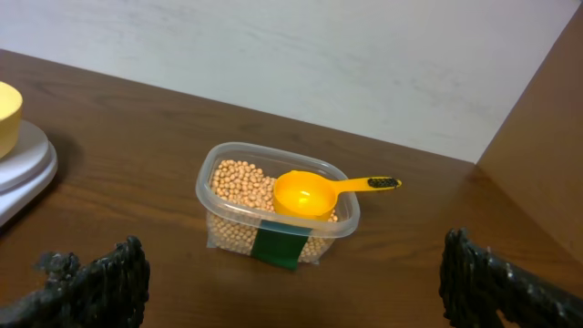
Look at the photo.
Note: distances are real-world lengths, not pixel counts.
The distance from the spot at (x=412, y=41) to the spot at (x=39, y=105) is 63.4 cm.
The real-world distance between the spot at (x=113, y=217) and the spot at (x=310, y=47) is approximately 43.2 cm.
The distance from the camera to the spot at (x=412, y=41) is 56.3 cm.
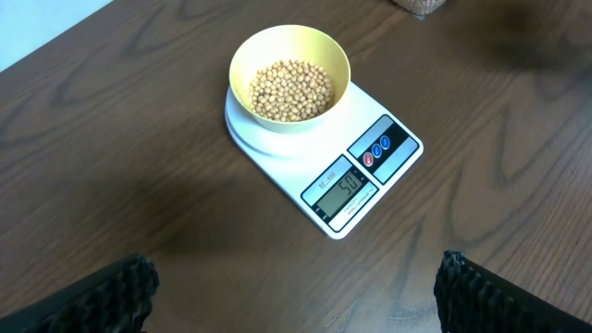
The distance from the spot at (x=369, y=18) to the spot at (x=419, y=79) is 12.2 cm.
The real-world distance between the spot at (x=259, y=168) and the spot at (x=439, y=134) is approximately 21.9 cm.
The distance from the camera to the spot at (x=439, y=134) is 36.0 cm.
